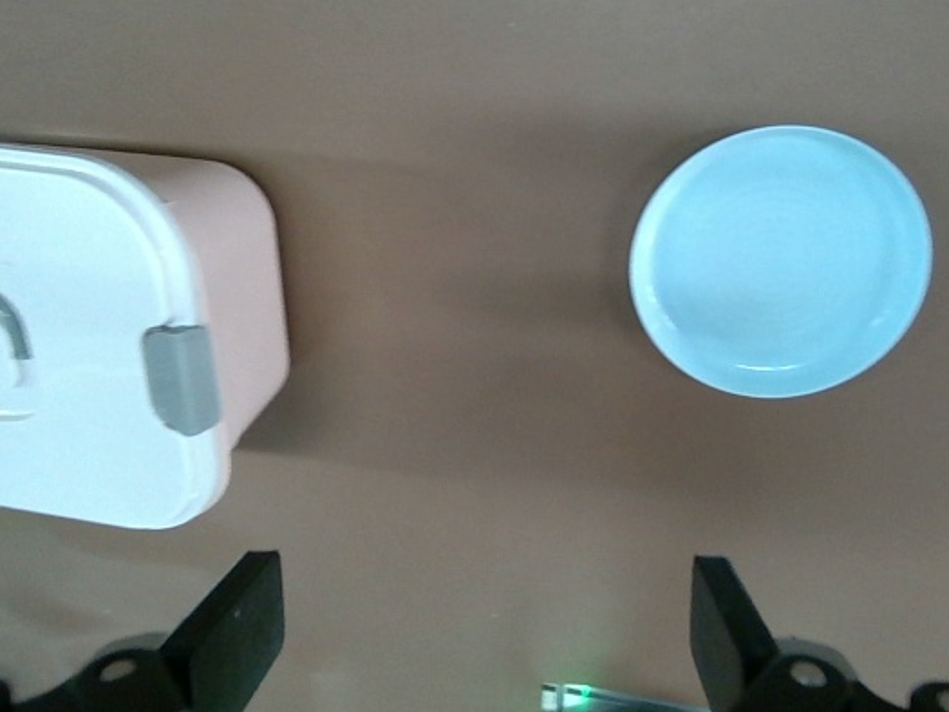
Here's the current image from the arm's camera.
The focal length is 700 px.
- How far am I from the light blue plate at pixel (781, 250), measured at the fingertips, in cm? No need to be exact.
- 35 cm
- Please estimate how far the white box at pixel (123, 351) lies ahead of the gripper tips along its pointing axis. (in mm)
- 236 mm
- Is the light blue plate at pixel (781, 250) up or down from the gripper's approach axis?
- up
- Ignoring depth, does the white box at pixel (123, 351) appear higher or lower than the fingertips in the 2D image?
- higher
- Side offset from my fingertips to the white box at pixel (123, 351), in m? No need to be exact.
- 0.22 m left
